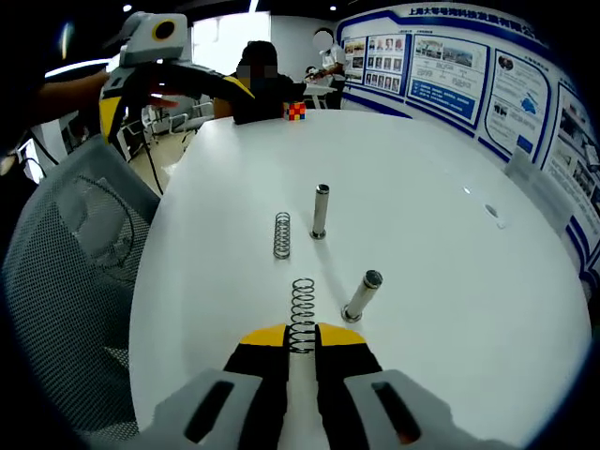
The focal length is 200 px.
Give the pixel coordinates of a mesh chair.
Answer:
[75,244]

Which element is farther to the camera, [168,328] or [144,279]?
[144,279]

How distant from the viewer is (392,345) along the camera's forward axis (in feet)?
0.419

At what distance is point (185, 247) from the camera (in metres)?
0.189

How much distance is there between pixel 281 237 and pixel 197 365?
5.70 inches

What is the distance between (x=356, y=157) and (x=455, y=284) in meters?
0.280

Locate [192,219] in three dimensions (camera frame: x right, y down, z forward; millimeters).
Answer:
(-138, -15, 220)

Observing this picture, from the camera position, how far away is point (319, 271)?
0.582 ft

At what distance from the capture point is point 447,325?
13.3 centimetres

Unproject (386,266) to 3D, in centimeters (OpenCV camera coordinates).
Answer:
(8.2, 3.4, 18.2)

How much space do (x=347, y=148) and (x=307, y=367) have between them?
0.391 m

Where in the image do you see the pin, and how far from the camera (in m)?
(362, 295), 0.115 m

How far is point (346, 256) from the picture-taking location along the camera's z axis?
19.0cm

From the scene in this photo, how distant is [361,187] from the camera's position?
279 millimetres

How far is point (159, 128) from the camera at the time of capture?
3015mm

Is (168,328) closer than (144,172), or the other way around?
(168,328)

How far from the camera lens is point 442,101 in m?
1.520

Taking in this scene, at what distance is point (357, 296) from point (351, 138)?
0.424 m

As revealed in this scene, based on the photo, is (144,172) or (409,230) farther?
(144,172)
